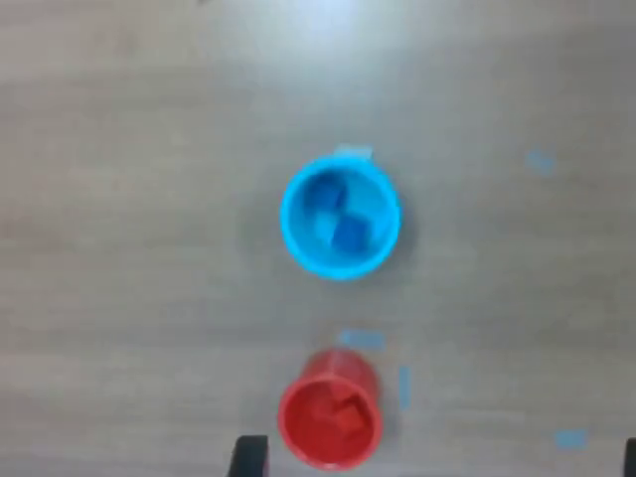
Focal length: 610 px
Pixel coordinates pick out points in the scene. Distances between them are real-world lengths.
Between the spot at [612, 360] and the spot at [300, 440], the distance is 29.9 centimeters.
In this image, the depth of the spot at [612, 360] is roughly 56.6 centimeters.
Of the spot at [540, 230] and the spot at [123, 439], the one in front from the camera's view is the spot at [540, 230].
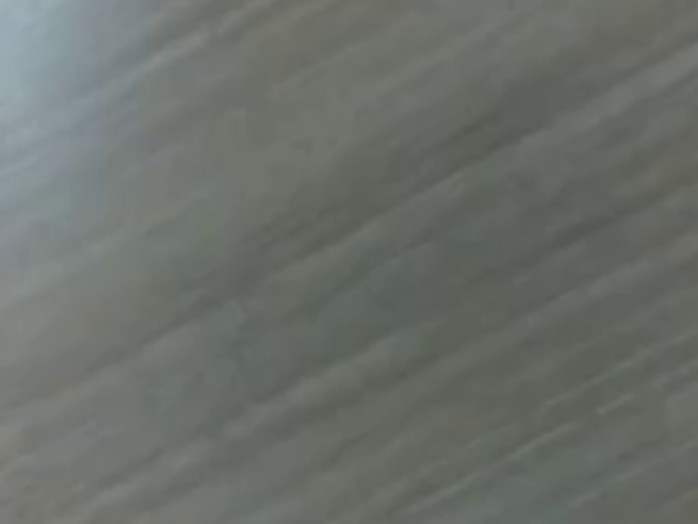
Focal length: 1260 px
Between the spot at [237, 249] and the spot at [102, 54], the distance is 3.5 centimeters.
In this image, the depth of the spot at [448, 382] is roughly 19.4 centimeters.
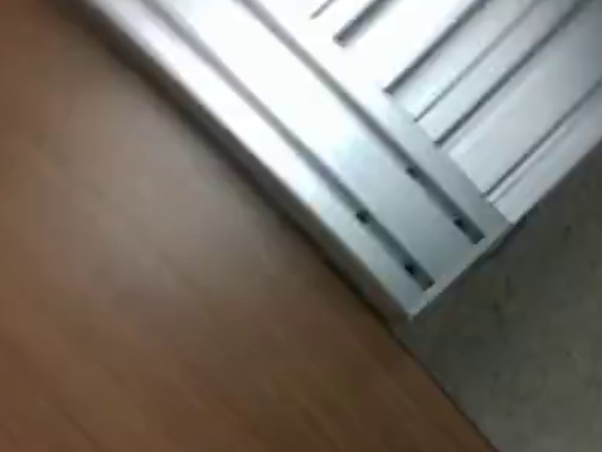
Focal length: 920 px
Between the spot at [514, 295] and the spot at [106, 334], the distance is 82.5 centimeters.
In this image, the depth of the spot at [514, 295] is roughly 117.1 centimeters.
